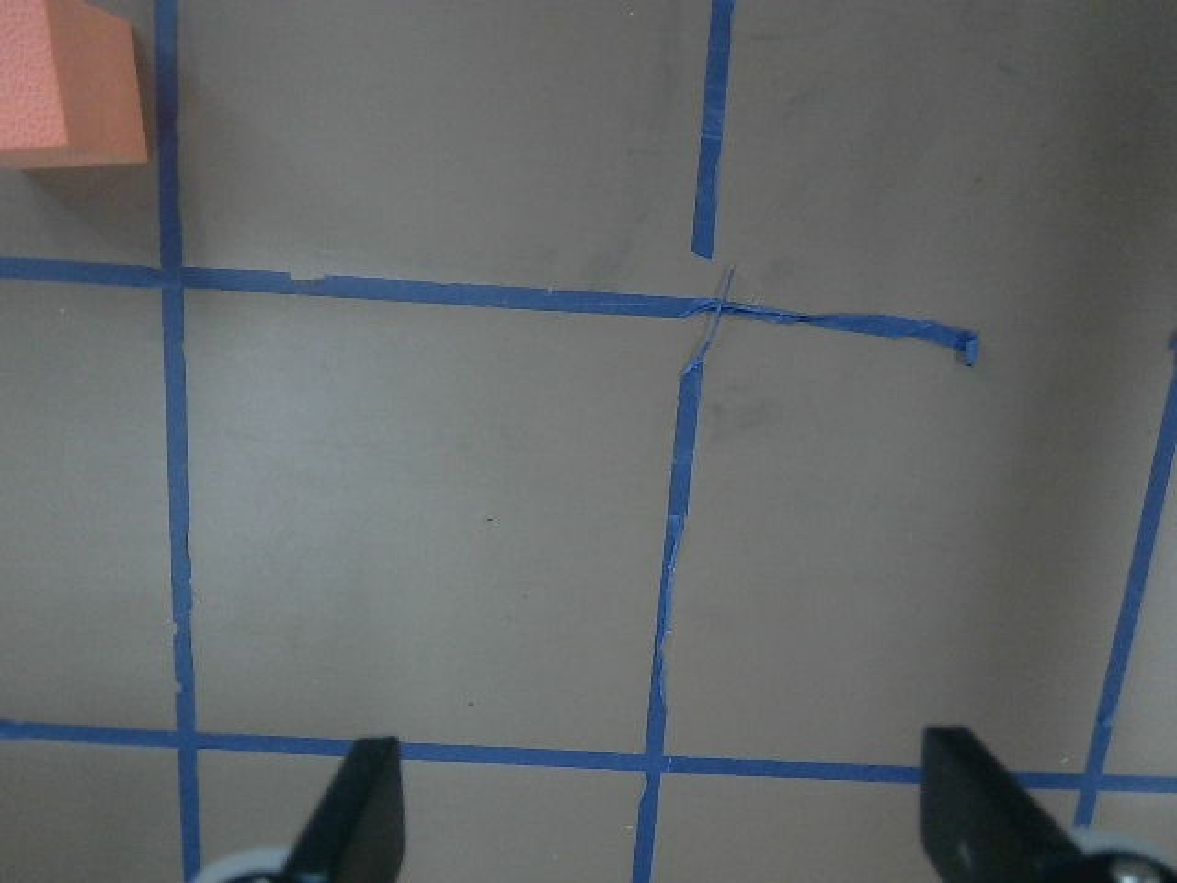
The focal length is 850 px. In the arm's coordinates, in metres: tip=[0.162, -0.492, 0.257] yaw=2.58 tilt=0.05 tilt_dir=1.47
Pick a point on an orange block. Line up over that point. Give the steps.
Orange block: pixel (70, 111)
Spot straight below the gripper: (608, 483)
Error right in the image ≈ -0.205 m
Error up in the image ≈ 0.163 m
Image right, in the arm's axes = (cos(yaw), sin(yaw)) = (cos(2.58), sin(2.58)) = (-0.846, 0.533)
Image up, in the arm's axes = (-sin(yaw), cos(yaw)) = (-0.533, -0.846)
Move = error right · image right + error up · image up = -0.205 · (-0.846, 0.533) + 0.163 · (-0.533, -0.846) = (0.087, -0.247) m
Goal = tip + move = (0.162, -0.492) + (0.087, -0.247) = (0.249, -0.739) m
Length of the move = √(0.087² + (-0.247)²) = 0.262 m
Lined up before moving (within 0.02 m)? 0.262 ≥ 0.02, so no
